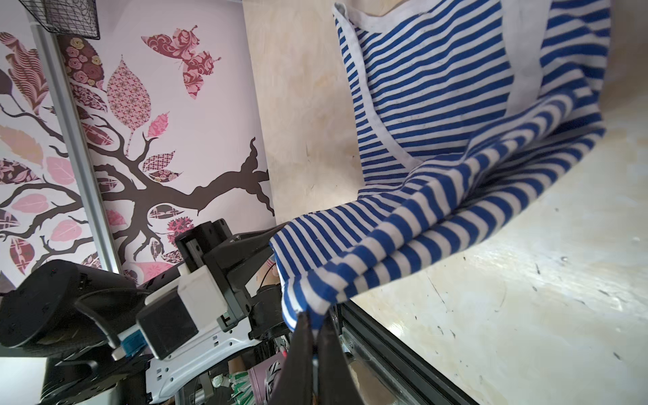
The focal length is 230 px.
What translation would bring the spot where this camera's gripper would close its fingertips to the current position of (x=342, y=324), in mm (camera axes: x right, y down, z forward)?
(54, 183, 334)

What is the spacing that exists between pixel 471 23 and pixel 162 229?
754mm

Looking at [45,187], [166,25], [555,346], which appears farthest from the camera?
[166,25]

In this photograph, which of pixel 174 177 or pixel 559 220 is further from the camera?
pixel 174 177

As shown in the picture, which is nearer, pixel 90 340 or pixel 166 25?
pixel 90 340

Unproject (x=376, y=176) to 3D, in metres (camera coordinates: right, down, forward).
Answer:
(0.076, -0.019, 0.281)

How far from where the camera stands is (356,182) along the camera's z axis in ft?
1.060

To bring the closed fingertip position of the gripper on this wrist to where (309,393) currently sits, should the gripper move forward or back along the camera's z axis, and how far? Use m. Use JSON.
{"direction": "back", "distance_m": 0.036}

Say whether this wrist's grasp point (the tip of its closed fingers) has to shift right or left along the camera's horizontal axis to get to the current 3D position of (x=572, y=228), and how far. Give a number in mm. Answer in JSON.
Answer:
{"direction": "right", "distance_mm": 160}

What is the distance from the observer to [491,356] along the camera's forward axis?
19.8 centimetres

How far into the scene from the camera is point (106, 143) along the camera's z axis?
574mm

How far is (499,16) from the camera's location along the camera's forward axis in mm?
152

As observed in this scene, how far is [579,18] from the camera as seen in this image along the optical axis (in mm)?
123

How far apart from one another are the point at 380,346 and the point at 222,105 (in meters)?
0.697

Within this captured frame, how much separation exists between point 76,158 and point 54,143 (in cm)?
6.6

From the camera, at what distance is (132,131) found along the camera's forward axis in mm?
597

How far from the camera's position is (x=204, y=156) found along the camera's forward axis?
2.233 feet

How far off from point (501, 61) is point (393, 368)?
358 millimetres

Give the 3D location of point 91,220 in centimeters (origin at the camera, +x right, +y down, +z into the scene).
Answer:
(-54.5, 6.3, 55.4)

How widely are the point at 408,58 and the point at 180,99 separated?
2.123ft

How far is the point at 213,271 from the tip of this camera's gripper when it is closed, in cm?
16.1

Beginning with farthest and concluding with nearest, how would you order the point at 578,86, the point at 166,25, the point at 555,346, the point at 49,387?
the point at 166,25
the point at 49,387
the point at 555,346
the point at 578,86

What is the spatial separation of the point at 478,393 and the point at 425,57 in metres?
0.296

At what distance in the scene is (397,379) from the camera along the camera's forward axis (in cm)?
31.1

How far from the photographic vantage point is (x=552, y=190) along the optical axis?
0.144 metres

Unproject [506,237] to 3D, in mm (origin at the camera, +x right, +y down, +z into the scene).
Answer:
(145, 31, 171)

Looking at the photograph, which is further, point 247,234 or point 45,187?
point 45,187
